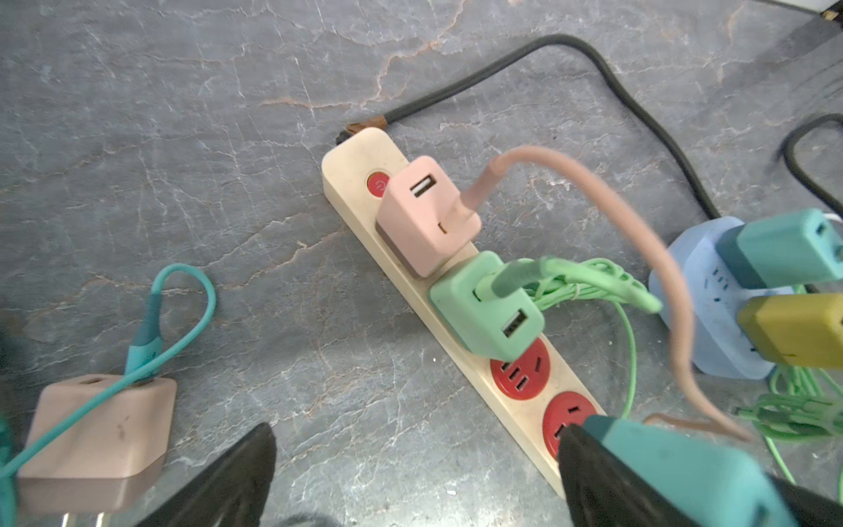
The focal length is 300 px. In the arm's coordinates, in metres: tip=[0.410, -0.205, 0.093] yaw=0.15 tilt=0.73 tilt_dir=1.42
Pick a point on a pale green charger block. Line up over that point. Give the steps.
Pale green charger block: at (478, 321)
Spot straight below the gripper: (380, 388)
Error right in the image: about 0.026 m
Error up in the image: about 0.034 m
Image right, in the arm's axes = (cos(yaw), sin(yaw)) = (cos(0.15), sin(0.15)) = (0.989, 0.149)
Image up, in the arm's axes = (-sin(yaw), cos(yaw)) = (-0.149, 0.989)
Move = error right * image right + error up * image up = 0.026 * (0.989, 0.149) + 0.034 * (-0.149, 0.989) = (0.021, 0.038) m
Target = tip + move = (0.410, -0.205) + (0.021, 0.038) = (0.431, -0.167) m
Length of the move = sqrt(0.021^2 + 0.038^2) = 0.043 m
Lined up before moving (within 0.02 m)? 0.043 >= 0.02, so no
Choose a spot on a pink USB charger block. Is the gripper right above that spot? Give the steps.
Pink USB charger block: at (423, 193)
Spot straight below the gripper: (380, 388)
Error right in the image: about 0.003 m
Error up in the image: about 0.082 m
Image right, in the arm's axes = (cos(yaw), sin(yaw)) = (cos(0.15), sin(0.15)) = (0.989, 0.149)
Image up, in the arm's axes = (-sin(yaw), cos(yaw)) = (-0.149, 0.989)
Move = error right * image right + error up * image up = 0.003 * (0.989, 0.149) + 0.082 * (-0.149, 0.989) = (-0.009, 0.082) m
Target = tip + move = (0.410, -0.205) + (-0.009, 0.082) = (0.401, -0.123) m
Length of the move = sqrt((-0.009)^2 + 0.082^2) = 0.082 m
Lined up (within 0.02 m)? 0.082 >= 0.02, so no
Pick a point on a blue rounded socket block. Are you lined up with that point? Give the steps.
Blue rounded socket block: at (727, 355)
Spot straight below the gripper: (380, 388)
Error right in the image: about 0.239 m
Error up in the image: about 0.016 m
Image right, in the arm's axes = (cos(yaw), sin(yaw)) = (cos(0.15), sin(0.15)) = (0.989, 0.149)
Image up, in the arm's axes = (-sin(yaw), cos(yaw)) = (-0.149, 0.989)
Move = error right * image right + error up * image up = 0.239 * (0.989, 0.149) + 0.016 * (-0.149, 0.989) = (0.234, 0.051) m
Target = tip + move = (0.410, -0.205) + (0.234, 0.051) = (0.644, -0.154) m
Length of the move = sqrt(0.234^2 + 0.051^2) = 0.239 m
Lined up (within 0.02 m)? 0.239 >= 0.02, so no
